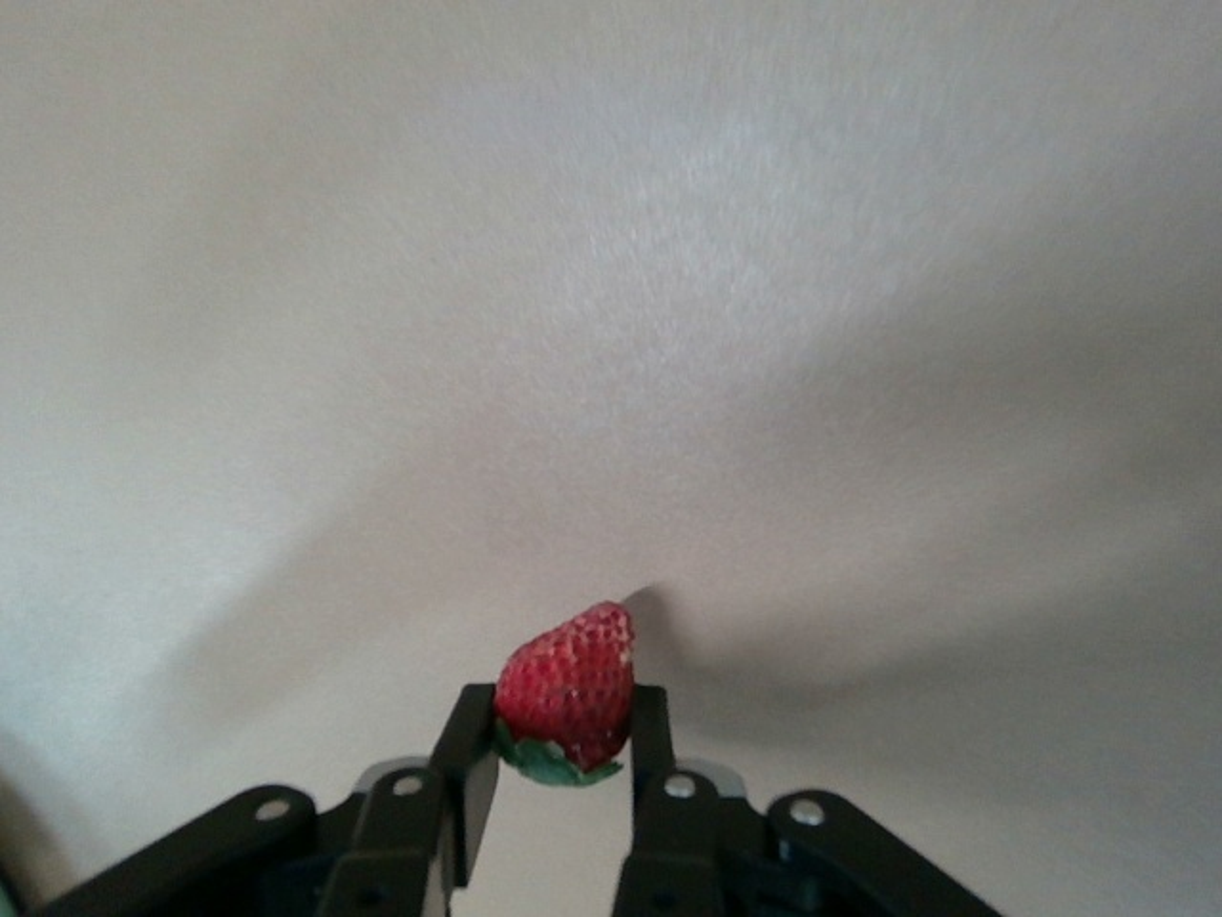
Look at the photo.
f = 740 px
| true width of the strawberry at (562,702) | 2.7 cm. |
